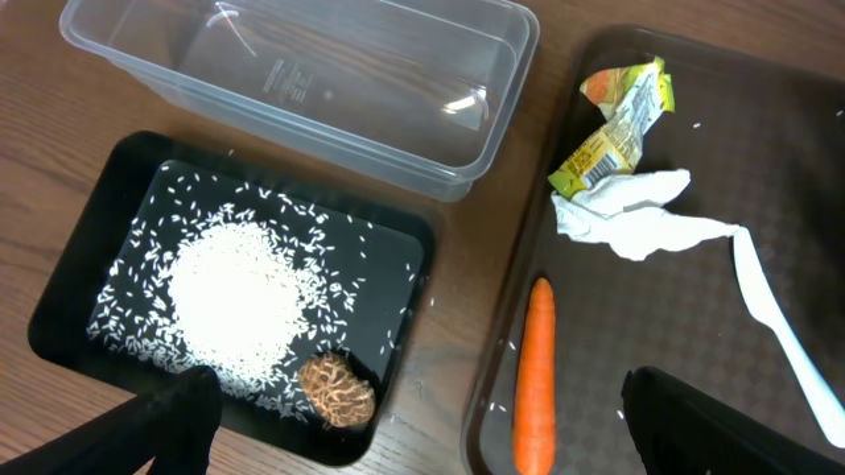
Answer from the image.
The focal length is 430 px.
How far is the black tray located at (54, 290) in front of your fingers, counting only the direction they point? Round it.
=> I'd say 21 centimetres.
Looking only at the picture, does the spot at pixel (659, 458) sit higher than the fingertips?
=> No.
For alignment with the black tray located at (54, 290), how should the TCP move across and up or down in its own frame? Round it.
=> You'd move 29 centimetres to the left and 11 centimetres down.
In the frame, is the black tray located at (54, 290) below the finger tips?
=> No.
